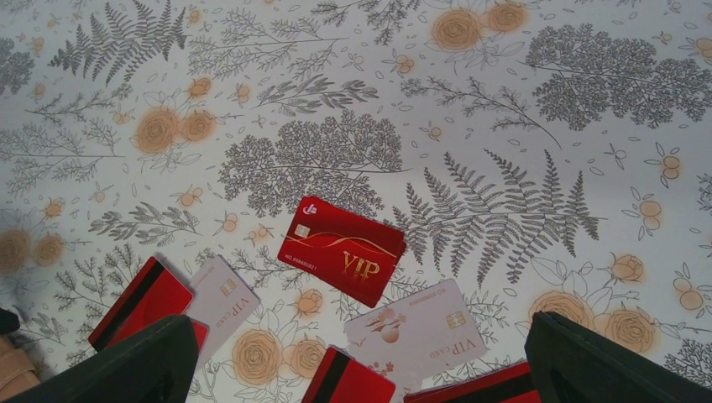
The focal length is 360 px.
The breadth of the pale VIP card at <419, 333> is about 0.054 m.
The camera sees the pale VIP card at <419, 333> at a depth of 0.250 m.
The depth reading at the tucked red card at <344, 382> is 0.250 m.
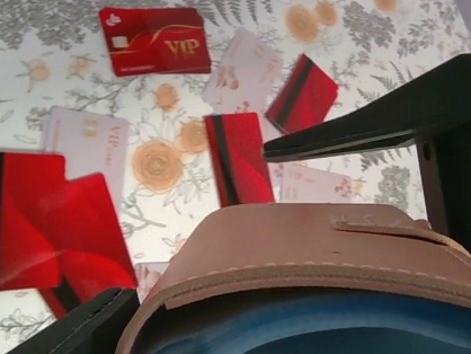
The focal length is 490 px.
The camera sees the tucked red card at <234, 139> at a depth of 0.420 m.
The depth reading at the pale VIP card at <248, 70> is 0.445 m.
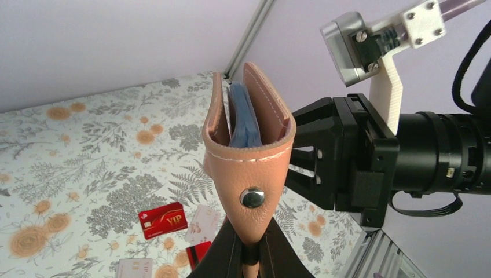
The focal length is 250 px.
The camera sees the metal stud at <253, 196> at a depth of 0.067 m.
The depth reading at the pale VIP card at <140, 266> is 0.430 m.
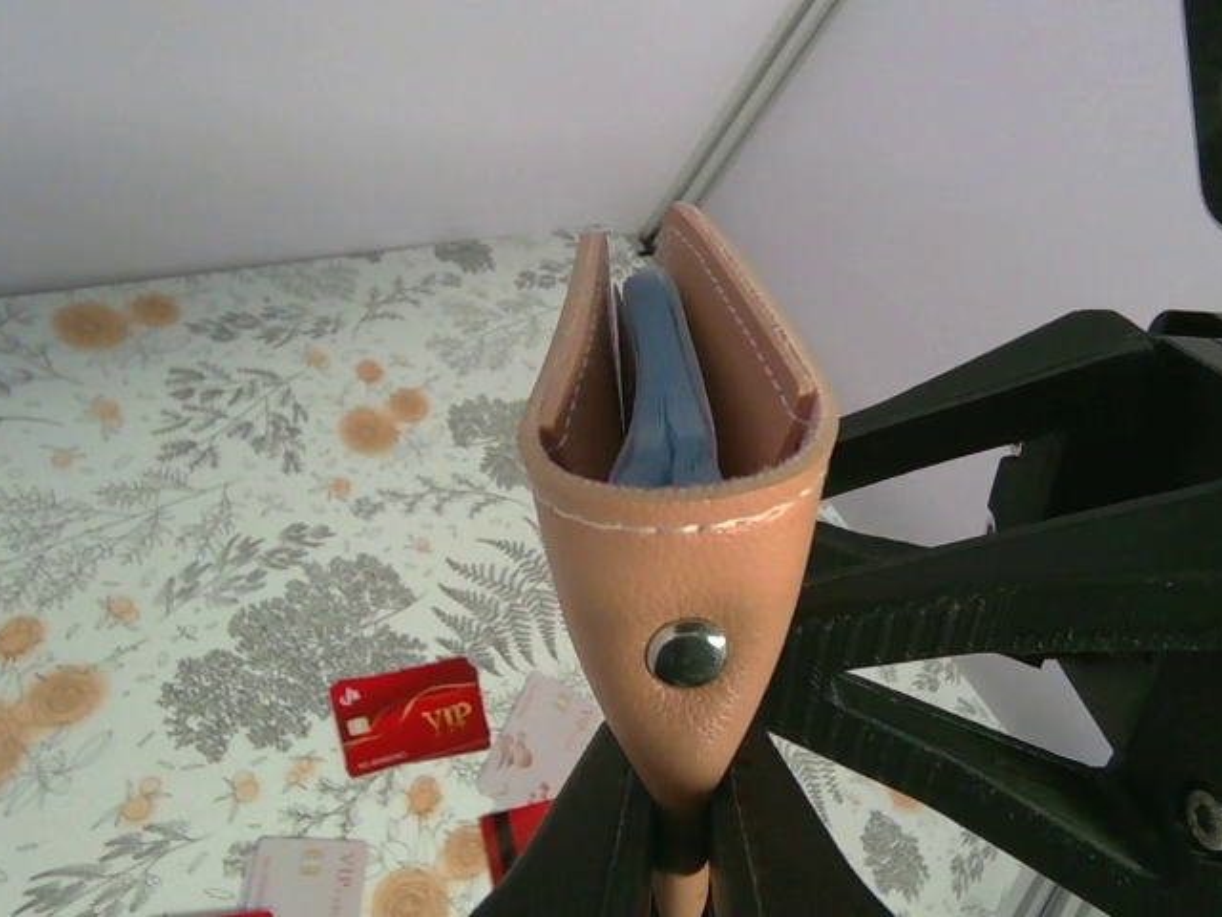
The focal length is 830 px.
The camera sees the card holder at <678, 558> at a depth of 0.063 m.
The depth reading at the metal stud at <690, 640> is 0.067 m.
